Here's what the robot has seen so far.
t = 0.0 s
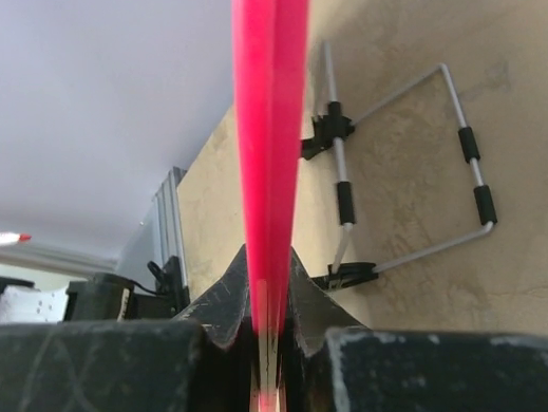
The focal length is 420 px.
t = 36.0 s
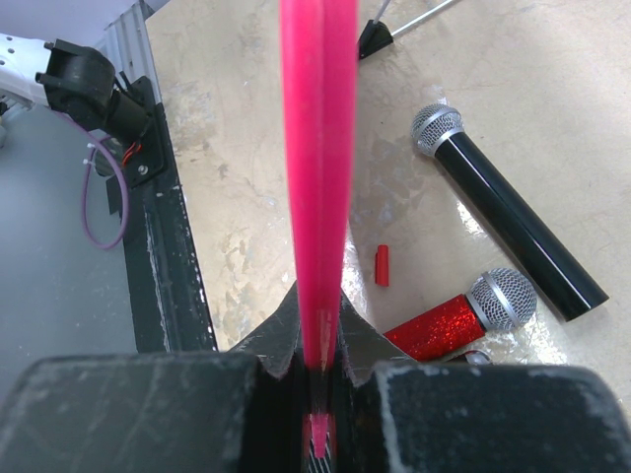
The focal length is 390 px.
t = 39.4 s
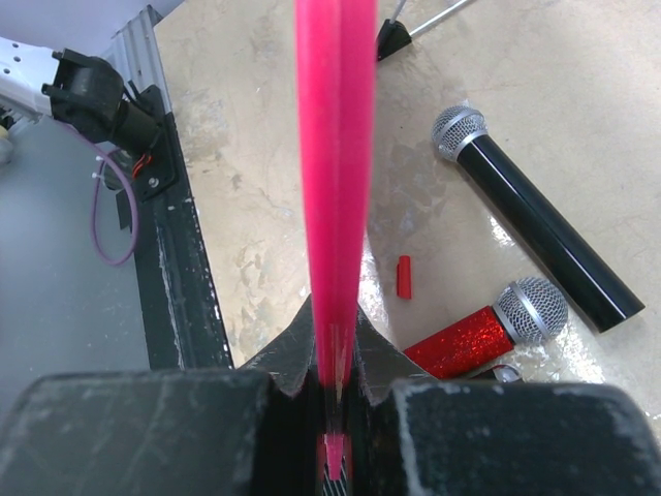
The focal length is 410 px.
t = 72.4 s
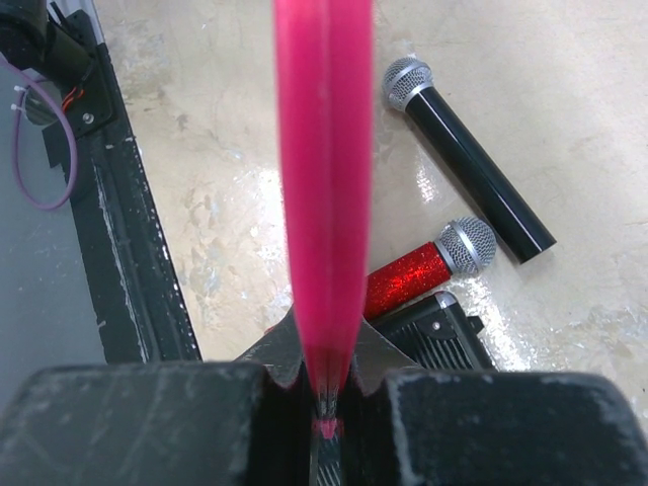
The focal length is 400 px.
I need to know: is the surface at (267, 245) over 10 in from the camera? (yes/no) yes
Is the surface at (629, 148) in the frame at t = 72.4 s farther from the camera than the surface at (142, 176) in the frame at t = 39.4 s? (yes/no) no
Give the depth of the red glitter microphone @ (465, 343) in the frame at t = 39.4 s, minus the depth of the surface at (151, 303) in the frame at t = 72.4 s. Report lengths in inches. -5.4 in
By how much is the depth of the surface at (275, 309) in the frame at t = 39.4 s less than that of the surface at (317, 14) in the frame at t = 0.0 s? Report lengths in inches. 3.3 in
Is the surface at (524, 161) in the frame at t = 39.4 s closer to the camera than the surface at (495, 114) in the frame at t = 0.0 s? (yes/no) no
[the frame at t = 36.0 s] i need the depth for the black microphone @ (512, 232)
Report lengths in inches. 12.7 in
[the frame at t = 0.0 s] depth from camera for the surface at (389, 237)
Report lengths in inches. 13.2 in
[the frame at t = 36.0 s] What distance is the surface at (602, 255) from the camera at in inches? 12.4 in
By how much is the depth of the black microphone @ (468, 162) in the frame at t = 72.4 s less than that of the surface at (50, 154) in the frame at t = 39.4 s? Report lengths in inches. 14.1 in
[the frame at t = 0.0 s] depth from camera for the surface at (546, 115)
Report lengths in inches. 10.2 in
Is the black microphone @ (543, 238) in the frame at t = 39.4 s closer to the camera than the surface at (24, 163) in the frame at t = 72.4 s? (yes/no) yes
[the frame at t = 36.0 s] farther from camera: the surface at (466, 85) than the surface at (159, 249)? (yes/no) no
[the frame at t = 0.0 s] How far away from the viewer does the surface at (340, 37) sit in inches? 18.4 in
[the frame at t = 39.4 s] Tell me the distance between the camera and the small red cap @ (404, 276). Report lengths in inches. 15.0 in
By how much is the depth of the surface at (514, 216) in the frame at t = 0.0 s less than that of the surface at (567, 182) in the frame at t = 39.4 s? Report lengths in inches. 3.6 in
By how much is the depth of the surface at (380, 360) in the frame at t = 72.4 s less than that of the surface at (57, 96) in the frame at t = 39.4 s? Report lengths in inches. 14.4 in
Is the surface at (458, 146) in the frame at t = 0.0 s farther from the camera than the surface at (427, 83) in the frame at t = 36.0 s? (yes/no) no
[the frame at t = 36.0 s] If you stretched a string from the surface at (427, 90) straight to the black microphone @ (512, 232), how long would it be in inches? 7.6 in
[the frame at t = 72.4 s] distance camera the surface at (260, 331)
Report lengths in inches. 16.5 in
